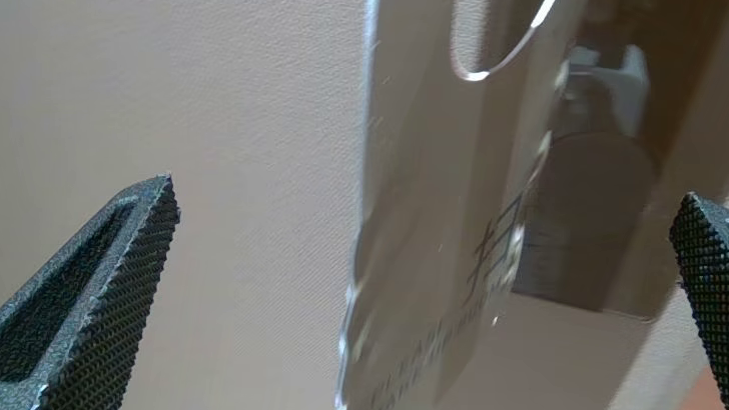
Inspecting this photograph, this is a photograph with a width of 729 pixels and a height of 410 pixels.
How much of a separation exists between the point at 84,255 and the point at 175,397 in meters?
0.294

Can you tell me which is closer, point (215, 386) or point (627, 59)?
point (627, 59)

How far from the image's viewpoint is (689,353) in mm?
233

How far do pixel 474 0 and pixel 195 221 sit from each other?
0.147m

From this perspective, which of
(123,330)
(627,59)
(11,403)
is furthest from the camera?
(627,59)

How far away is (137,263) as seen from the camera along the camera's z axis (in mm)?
99

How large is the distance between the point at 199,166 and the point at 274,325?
0.286 ft

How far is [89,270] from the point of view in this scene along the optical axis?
93 mm

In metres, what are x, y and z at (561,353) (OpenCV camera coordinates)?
(0.077, 0.059, 0.251)

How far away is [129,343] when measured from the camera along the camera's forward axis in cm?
9.5

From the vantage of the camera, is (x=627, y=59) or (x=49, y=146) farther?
(x=49, y=146)

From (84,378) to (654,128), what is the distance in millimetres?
148

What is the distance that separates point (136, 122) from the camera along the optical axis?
0.795 ft

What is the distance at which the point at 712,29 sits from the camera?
152 mm

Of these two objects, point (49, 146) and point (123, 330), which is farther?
point (49, 146)

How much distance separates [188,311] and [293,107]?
0.449 ft

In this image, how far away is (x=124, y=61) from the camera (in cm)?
22.7

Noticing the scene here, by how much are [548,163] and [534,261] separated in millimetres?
38

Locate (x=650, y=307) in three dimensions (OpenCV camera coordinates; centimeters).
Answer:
(9.2, 3.3, 20.7)

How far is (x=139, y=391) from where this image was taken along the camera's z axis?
0.369 metres

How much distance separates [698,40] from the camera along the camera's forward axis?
15.4 centimetres

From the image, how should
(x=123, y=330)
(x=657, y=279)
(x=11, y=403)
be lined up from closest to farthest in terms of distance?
1. (x=11, y=403)
2. (x=123, y=330)
3. (x=657, y=279)

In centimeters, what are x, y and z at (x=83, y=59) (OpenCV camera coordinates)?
(-10.0, -5.1, 23.2)
